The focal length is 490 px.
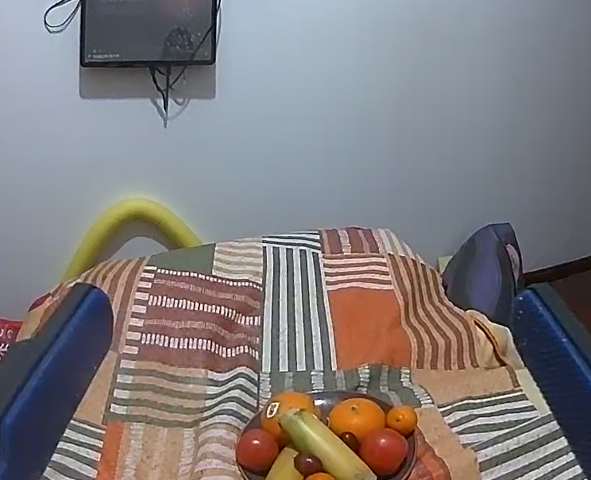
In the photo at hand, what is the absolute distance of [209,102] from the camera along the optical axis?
140.9 cm

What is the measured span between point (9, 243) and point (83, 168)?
14.43 inches

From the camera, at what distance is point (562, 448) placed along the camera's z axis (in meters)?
0.462

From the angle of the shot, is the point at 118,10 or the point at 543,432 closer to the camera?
the point at 543,432

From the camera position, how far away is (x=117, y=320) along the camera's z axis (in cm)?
66.1

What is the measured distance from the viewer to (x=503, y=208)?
73.54 inches

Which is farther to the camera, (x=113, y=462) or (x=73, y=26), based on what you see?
(x=73, y=26)

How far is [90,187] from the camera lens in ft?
4.584

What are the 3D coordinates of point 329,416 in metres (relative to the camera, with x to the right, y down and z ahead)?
(0.035, 0.199, 0.520)

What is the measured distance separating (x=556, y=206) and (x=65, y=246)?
77.71 inches

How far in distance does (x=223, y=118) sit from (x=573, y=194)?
1.605m

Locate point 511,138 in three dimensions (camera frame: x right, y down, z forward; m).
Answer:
(0.855, -0.376, 1.762)

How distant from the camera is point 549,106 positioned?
5.807 feet

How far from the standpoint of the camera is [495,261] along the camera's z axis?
1.612m

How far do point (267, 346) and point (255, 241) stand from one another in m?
0.251

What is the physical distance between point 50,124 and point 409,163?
1.194 meters

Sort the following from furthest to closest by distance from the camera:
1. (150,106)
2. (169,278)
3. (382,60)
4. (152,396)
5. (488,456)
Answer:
(382,60) > (150,106) > (169,278) > (152,396) > (488,456)

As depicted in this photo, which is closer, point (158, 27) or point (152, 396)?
point (152, 396)

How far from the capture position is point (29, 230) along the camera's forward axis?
1.386 metres

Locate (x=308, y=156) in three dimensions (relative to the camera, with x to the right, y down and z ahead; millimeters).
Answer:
(42, -269, 1554)

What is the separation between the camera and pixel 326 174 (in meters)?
1.594

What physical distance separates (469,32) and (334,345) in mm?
1355

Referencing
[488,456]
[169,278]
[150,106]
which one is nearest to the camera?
[488,456]
